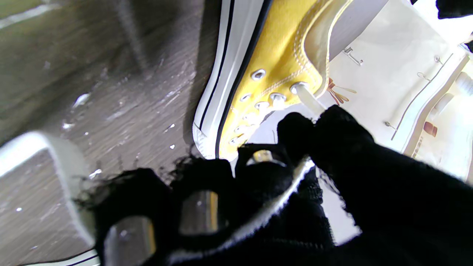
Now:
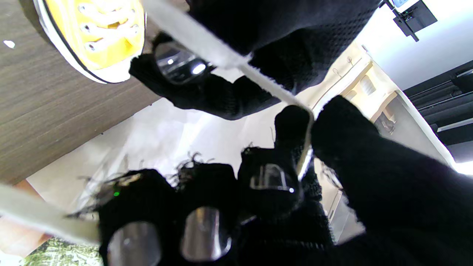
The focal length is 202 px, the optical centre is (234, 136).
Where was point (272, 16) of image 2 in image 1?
moved
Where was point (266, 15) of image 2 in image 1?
moved
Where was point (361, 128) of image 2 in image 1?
on the gripper
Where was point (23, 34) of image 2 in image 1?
[182, 137]
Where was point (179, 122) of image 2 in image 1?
hidden
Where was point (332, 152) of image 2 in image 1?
on the gripper
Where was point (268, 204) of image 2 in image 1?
on the gripper
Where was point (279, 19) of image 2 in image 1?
moved
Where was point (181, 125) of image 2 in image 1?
hidden
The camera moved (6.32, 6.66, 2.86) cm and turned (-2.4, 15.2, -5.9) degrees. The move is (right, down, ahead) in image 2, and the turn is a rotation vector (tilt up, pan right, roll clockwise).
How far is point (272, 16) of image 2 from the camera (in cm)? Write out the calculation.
In image 1: it moved, so can't triangulate
Depth ≈ 7.3 cm
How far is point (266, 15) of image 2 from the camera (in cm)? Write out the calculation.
In image 1: it moved, so can't triangulate
Depth ≈ 7.3 cm
